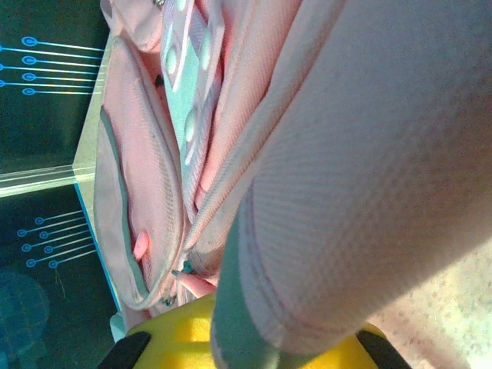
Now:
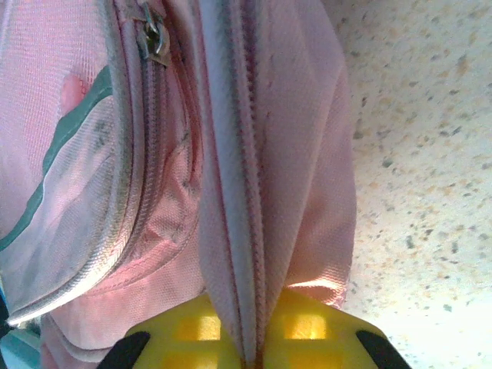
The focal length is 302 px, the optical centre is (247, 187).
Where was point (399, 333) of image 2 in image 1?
[464, 324]
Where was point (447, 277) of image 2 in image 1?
out of view
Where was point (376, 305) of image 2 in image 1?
[440, 298]
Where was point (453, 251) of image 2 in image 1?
out of view
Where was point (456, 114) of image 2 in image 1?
out of view
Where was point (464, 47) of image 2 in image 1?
out of view
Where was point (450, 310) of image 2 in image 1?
out of view
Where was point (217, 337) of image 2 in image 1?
on the gripper
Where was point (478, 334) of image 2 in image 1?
out of view
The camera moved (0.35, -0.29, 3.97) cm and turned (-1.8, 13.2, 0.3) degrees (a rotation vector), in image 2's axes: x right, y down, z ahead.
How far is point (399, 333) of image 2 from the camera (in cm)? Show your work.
Same point in image 1: (464, 324)
Lens distortion: small
Corrected for the turn = (464, 324) rotated by (1.8, -13.2, -0.3) degrees = (371, 296)
Disparity in y = 296 - 333 = -37 px
Pixels from centre = 296 - 187 = 109 px
Depth = (focal length * move down - pixels from centre * move ahead) / disparity = (302 * (-0.29) - 109 * 3.97) / (-37) = (-87.58 - 432.73) / (-37) = -520.31 / (-37) = 14.1 cm
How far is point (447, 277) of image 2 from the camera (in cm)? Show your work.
Same point in image 1: out of view, so can't triangulate
Depth ≈ 12.5 cm
